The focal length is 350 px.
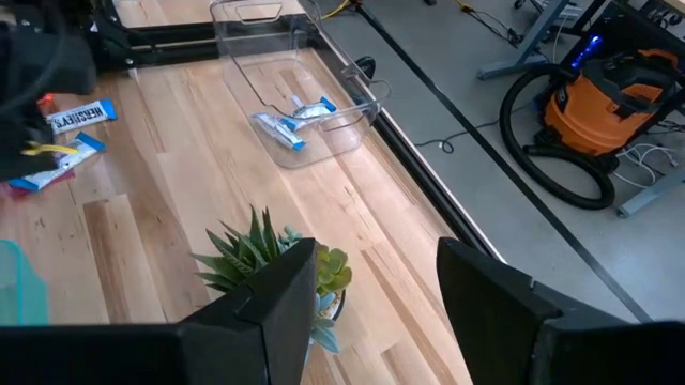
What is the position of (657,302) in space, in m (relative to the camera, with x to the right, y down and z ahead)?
(1.491, 0.532, 1.664)

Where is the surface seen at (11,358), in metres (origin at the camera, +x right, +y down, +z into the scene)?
(-0.035, 0.017, 0.035)

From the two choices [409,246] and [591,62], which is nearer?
[409,246]

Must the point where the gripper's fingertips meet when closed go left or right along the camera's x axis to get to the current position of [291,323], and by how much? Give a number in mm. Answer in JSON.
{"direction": "left", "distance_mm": 23}

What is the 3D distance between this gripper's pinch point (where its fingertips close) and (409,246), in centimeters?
36.0

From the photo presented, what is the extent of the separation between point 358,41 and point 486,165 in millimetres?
1203

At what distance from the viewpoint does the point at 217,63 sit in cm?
57.0

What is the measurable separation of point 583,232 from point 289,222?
1.910m

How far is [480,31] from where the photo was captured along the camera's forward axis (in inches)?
114.19

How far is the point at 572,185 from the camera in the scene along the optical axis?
2.014m

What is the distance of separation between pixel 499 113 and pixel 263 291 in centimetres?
245.7

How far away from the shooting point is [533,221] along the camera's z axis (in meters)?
1.770

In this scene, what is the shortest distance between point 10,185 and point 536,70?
255.0 cm

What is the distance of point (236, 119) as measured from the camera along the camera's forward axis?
1.680 feet

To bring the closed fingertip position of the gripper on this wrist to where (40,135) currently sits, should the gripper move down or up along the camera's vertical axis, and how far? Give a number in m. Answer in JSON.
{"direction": "up", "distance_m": 0.068}

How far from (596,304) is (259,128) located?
5.764 feet

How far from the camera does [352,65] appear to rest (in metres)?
0.604

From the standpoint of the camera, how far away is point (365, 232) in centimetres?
45.5

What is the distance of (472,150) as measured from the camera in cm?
198.0

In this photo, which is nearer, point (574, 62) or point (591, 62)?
point (591, 62)

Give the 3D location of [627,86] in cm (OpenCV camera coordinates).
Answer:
(149.0, -57.0, 184.0)

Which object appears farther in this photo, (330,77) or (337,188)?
(330,77)

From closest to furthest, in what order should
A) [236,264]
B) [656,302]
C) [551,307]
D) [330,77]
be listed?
[551,307] < [236,264] < [330,77] < [656,302]

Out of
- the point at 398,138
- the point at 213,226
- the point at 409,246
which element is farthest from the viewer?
the point at 398,138

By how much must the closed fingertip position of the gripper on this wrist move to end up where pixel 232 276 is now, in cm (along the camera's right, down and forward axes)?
(-10.9, 5.3, 18.5)

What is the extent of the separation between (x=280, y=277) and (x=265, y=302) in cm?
1.2

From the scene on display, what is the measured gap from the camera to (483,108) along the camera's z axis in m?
2.251
